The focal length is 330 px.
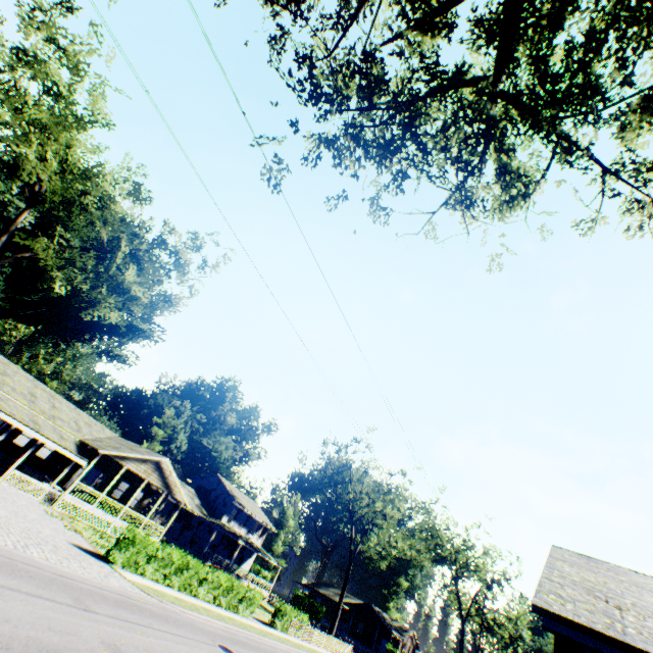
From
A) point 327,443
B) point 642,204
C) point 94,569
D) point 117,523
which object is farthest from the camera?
point 327,443

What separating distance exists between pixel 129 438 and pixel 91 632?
192 feet

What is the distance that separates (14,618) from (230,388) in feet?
210

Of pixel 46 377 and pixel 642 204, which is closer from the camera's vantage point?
pixel 642 204

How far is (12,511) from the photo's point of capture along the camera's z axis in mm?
17328

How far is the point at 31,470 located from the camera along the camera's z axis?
26.9m

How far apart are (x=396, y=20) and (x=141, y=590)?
26124 millimetres

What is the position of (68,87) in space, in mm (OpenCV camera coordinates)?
(-13870, -12881, 17578)

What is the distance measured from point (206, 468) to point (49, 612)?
59.1 m

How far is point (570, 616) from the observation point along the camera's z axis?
2805 millimetres

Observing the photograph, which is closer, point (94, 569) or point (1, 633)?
point (1, 633)

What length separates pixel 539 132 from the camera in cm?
766

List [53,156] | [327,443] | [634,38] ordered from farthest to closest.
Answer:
1. [327,443]
2. [53,156]
3. [634,38]

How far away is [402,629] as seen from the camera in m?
61.0

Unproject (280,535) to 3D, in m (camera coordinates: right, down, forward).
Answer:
(-10.42, 46.81, 73.25)

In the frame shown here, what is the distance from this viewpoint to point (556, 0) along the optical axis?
608cm

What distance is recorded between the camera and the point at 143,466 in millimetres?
29203

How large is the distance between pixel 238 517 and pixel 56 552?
120ft

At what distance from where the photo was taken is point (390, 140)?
34.8ft

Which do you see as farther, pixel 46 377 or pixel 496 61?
pixel 46 377

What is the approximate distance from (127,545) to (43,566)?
7158mm

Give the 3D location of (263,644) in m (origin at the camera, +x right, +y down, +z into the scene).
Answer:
(-4.10, 20.76, 21.33)

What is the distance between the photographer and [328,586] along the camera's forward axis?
2803 inches
